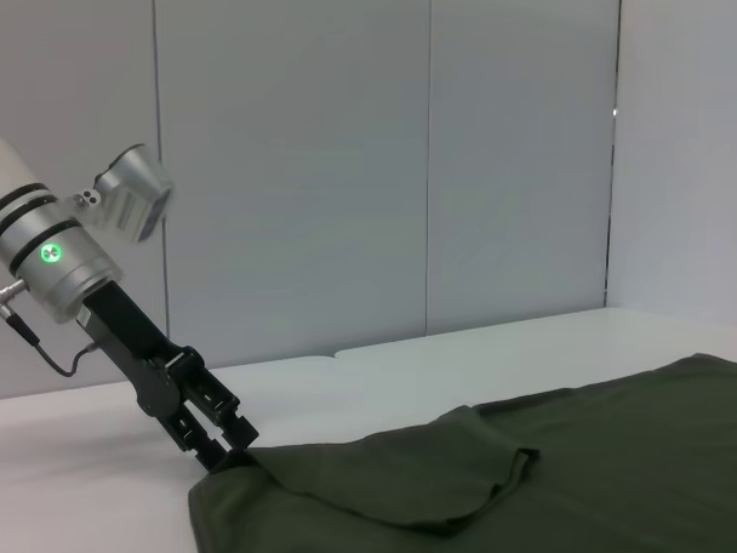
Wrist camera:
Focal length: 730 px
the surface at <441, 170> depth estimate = 42 inches
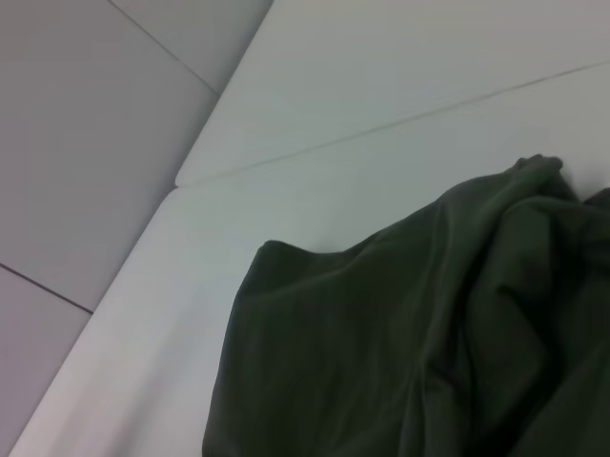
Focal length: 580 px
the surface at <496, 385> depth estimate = 10 inches
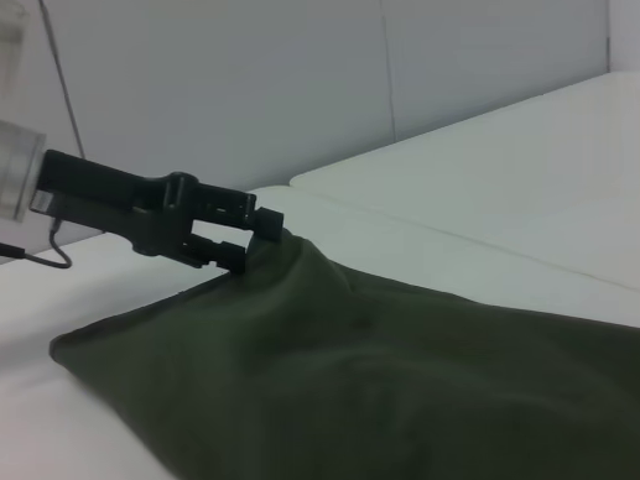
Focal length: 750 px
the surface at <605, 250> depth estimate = 21 inches
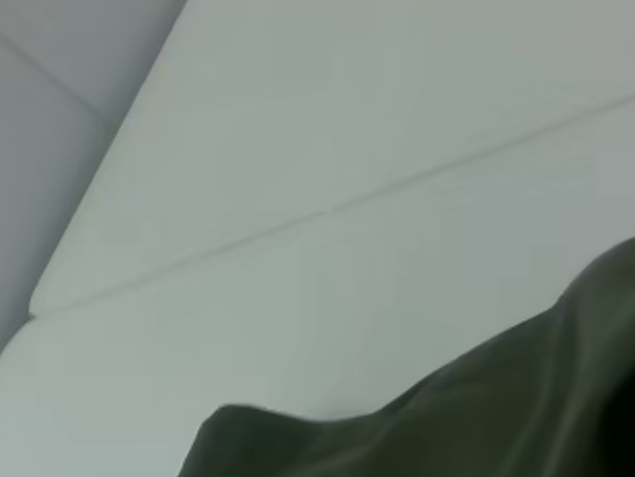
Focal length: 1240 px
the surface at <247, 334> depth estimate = 23 inches
